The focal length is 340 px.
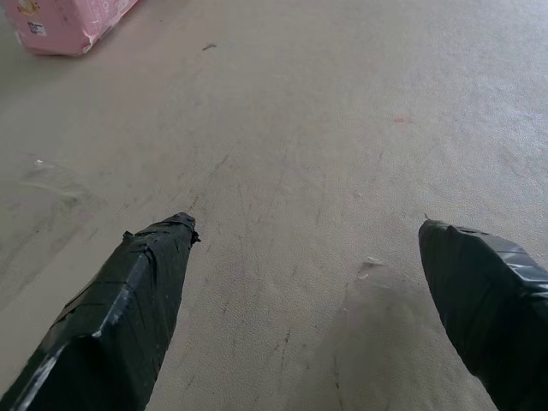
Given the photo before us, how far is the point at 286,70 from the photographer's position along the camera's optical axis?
17.2 centimetres

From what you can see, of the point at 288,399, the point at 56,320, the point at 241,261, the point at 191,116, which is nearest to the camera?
the point at 56,320

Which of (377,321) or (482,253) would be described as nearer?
(482,253)

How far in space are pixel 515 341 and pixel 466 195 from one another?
0.072m

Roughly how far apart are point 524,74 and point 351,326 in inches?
5.84

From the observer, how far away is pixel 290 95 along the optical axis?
16.2cm

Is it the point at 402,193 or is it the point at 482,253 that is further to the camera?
the point at 402,193

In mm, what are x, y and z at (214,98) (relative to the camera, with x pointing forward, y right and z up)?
(165, -27, 53)

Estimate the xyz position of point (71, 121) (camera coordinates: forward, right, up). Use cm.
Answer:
(16.5, -9.8, 4.2)

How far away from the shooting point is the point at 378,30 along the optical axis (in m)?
0.184

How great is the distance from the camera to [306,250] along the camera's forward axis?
4.49 inches

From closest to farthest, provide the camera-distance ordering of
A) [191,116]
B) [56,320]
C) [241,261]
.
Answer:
[56,320] → [241,261] → [191,116]

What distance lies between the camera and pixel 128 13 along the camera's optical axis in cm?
22.1

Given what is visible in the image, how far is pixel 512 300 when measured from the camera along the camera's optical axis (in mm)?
62

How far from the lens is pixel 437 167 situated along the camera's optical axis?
0.429 feet

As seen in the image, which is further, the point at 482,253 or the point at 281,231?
the point at 281,231

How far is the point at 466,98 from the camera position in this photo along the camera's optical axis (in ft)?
0.496

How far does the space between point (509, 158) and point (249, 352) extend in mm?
121

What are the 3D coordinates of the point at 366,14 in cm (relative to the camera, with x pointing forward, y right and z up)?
(19.4, 5.6, 11.2)

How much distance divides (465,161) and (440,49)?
0.075 metres

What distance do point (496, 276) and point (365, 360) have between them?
4.4cm

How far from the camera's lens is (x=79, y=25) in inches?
7.28

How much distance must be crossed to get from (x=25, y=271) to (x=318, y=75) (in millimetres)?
150
